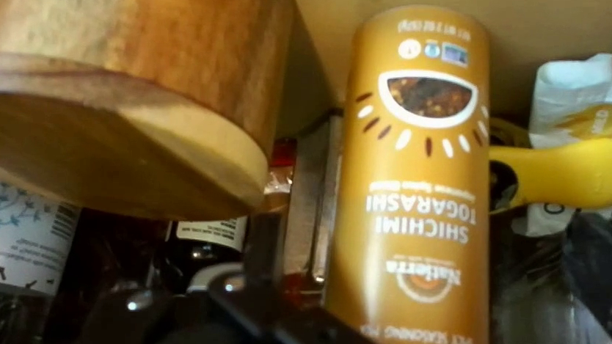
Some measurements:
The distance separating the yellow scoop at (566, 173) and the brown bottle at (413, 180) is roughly 3.6 in.
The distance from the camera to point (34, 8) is 4.9 in.
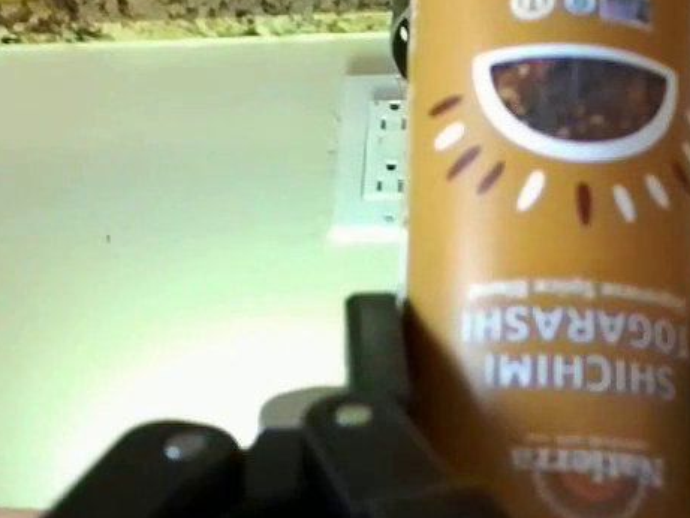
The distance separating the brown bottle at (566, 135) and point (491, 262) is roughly 0.8 in.
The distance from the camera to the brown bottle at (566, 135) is 6.0 in.
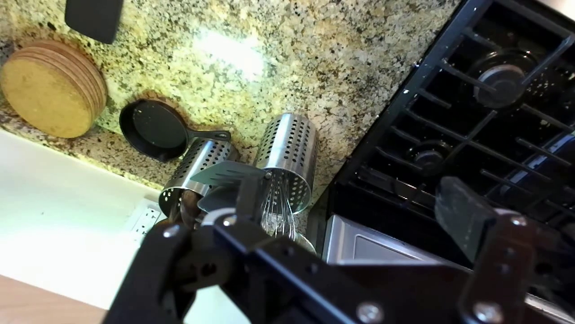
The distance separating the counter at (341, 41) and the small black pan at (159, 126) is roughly 17.6 in.
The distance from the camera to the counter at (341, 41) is 23.0 in.
